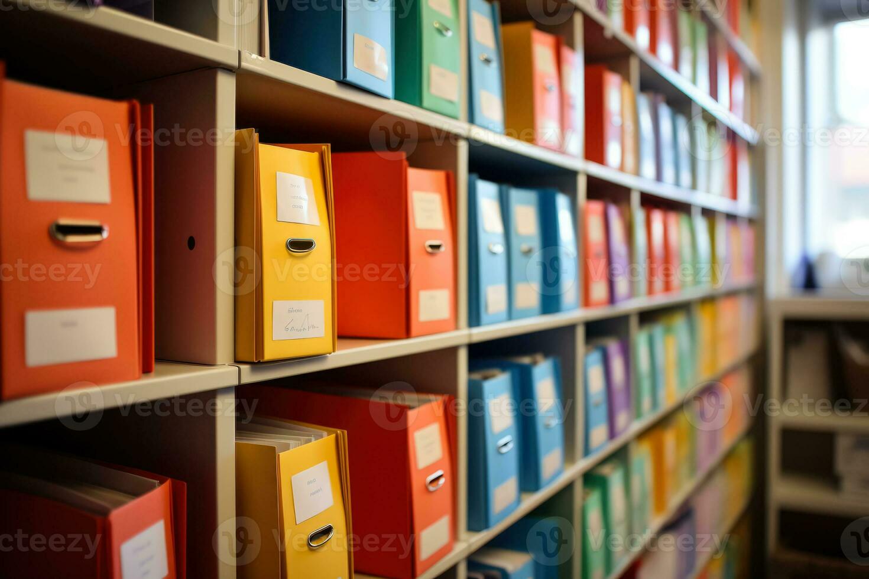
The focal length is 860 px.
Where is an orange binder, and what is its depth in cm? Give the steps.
Location: (393, 247)
Endpoints: (379, 153), (403, 337)
Apparent size = √((403 − 379)² + (337 − 153)²) = 186 px
Real size ≈ 32.0 cm
Distance = focal length × real size ÷ apparent size = 860 × 32.0 ÷ 186 = 148.0 cm
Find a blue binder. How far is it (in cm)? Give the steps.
Location: (486, 255)
Endpoints: (478, 177), (488, 323)
Apparent size = √((488 − 478)² + (323 − 177)²) = 146 px
Real size ≈ 27.9 cm
Distance = focal length × real size ÷ apparent size = 860 × 27.9 ÷ 146 = 164.3 cm
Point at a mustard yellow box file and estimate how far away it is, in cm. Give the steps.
Location: (283, 250)
Endpoints: (282, 144), (285, 358)
Apparent size = √((285 − 282)² + (358 − 144)²) = 214 px
Real size ≈ 29.9 cm
Distance = focal length × real size ÷ apparent size = 860 × 29.9 ÷ 214 = 120.2 cm
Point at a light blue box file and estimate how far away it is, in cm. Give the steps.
Location: (492, 449)
Endpoints: (490, 526), (492, 370)
Apparent size = √((492 − 490)² + (526 − 370)²) = 156 px
Real size ≈ 29.9 cm
Distance = focal length × real size ÷ apparent size = 860 × 29.9 ÷ 156 = 164.8 cm
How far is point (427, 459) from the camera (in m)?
1.466
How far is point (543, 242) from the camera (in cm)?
186.9
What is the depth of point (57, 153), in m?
0.979
